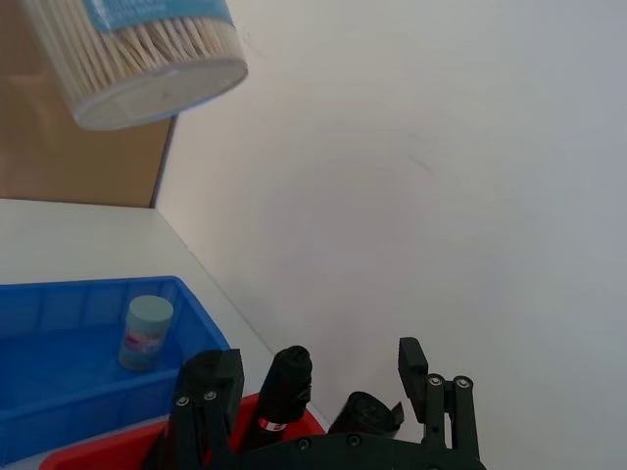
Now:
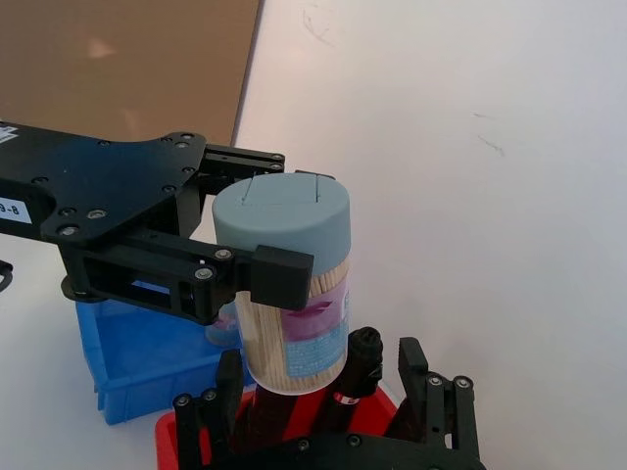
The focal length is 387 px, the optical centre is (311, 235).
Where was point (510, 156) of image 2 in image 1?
[439, 175]
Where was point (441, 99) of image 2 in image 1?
[374, 118]
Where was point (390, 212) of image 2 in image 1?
[323, 229]
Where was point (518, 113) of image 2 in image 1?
[446, 135]
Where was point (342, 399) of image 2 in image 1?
[267, 426]
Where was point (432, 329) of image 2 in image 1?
[363, 348]
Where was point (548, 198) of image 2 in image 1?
[472, 217]
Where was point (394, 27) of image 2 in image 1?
[331, 47]
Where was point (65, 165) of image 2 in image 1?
moved
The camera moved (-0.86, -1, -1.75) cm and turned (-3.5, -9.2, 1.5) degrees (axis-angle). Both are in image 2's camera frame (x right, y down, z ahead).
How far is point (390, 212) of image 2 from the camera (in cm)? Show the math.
Same point in image 1: (323, 229)
Lens distortion: small
With the camera's turn undone = (323, 229) rotated by (3.5, 9.2, -1.5) degrees = (386, 204)
Shift in y = 204 - 212 = -8 px, too small to triangulate
Estimated depth ≈ 52.2 cm
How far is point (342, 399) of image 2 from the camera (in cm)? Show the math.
Same point in image 1: (267, 426)
Lens distortion: small
With the camera's turn undone = (267, 426) rotated by (3.5, 9.2, -1.5) degrees = (334, 397)
Shift in x = 334 - 342 = -8 px, too small to triangulate
Estimated depth ≈ 38.6 cm
